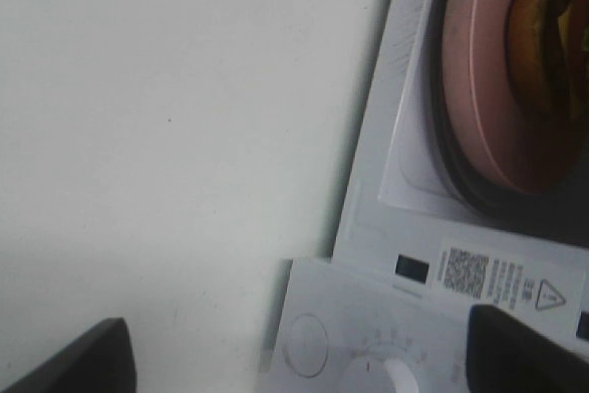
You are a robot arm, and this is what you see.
Would you agree or disagree that, from the camera's view, the white knob seen at (378, 389) is not on the gripper's right?
Disagree.

Suppose a check flags an error unless the white knob seen at (378, 389) sits left of the gripper from the camera's view. Would the check pass?
No.

From the camera's view, would pushing the burger seen at (559, 32) on its left side make it slide toward the round button seen at (307, 340)?
No.

In image pixels, stepping by dx = x of the burger seen at (559, 32) minus x of the round button seen at (307, 340) moves you which way, right or left?
Right.

